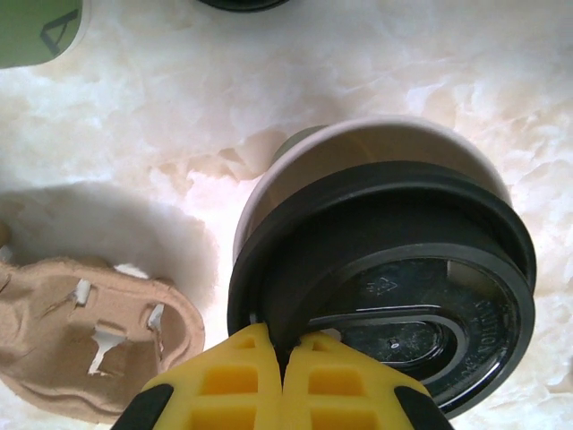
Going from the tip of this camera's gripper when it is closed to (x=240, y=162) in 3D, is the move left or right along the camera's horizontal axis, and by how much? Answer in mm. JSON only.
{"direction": "left", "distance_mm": 24}

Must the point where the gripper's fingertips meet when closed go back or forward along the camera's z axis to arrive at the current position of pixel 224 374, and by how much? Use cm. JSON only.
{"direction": "back", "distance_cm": 2.2}

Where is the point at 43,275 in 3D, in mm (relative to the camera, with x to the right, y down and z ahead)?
(-119, 29, 175)

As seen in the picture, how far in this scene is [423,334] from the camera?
0.337 ft

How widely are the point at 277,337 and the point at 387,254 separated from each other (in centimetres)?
3.1

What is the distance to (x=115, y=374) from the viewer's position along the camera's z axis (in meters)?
0.22

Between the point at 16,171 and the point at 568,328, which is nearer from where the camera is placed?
the point at 16,171

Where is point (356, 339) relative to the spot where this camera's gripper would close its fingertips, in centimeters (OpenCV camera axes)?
(2.1, 0.0, 0.6)

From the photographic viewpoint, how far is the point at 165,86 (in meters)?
0.19

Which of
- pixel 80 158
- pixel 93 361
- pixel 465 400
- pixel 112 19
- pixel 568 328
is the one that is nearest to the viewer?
pixel 465 400

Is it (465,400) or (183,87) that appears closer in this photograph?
(465,400)

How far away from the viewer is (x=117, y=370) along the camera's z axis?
227 mm

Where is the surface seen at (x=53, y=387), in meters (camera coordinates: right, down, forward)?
(-0.134, 0.100, 0.206)

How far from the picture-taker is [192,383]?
0.06 m

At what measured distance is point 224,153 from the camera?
20.3cm

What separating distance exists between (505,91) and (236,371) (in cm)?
21.2

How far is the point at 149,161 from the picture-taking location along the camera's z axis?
202mm

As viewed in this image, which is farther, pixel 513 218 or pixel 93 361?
pixel 93 361

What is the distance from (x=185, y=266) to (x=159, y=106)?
0.324ft

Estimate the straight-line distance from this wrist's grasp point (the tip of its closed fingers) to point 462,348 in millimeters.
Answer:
52

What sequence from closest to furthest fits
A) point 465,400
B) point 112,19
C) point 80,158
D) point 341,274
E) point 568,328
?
point 341,274, point 465,400, point 112,19, point 80,158, point 568,328

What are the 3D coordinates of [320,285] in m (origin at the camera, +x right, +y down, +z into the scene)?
(0.009, 0.014, 0.075)

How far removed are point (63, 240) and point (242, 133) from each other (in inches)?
5.13

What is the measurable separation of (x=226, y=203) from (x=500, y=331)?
154 mm

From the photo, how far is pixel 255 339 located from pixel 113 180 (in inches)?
6.33

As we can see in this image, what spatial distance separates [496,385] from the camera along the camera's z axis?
4.15 inches

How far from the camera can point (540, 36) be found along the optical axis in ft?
0.62
